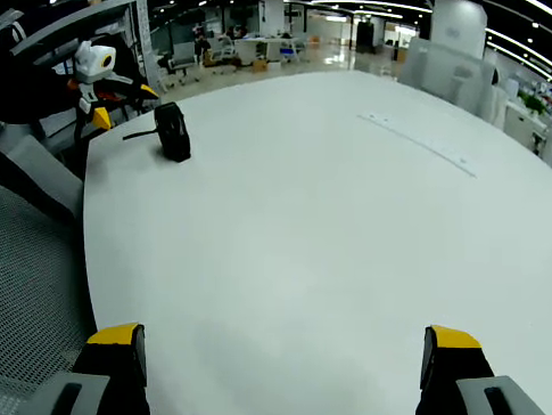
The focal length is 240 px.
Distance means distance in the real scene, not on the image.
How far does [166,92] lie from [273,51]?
2122 millimetres

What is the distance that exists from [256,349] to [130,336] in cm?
11.0

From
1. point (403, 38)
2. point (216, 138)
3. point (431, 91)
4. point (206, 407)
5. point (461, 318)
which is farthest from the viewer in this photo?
point (403, 38)

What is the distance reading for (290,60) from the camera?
413.8 centimetres

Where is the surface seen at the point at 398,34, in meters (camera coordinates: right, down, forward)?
(2.837, -4.092, 4.054)

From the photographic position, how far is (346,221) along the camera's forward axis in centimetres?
26.2

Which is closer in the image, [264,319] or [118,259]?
[264,319]

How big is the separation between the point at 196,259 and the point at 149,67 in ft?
3.612

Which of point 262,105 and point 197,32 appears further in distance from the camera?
point 197,32

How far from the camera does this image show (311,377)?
14.6 cm

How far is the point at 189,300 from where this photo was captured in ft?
0.639

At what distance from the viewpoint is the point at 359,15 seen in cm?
425.6

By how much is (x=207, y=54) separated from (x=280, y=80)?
167.50 inches

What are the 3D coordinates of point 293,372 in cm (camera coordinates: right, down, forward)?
(1.2, 12.3, 15.0)

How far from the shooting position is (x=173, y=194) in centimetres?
30.2

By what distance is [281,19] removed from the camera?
4406mm

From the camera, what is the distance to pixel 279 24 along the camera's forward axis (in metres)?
4.481

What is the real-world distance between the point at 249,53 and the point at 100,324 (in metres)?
4.745

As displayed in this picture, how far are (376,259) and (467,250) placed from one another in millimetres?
132

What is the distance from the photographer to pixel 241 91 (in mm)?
627

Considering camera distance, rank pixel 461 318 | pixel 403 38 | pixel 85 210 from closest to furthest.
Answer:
pixel 461 318, pixel 85 210, pixel 403 38

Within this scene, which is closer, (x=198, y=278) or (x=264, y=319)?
(x=264, y=319)

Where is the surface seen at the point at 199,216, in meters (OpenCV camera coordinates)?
(-0.089, 0.010, 0.271)
